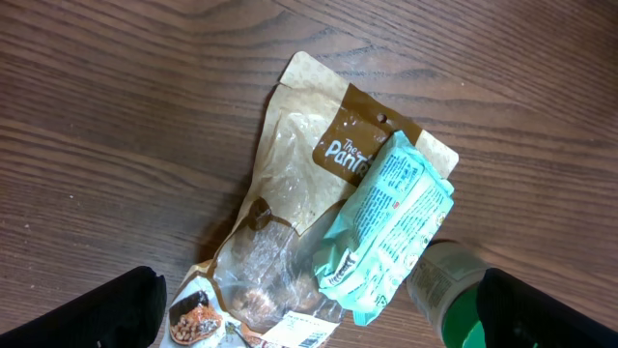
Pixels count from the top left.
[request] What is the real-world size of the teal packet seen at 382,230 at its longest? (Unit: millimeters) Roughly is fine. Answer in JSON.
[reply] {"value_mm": 116}
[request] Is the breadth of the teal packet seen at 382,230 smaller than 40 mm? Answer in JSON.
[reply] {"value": false}
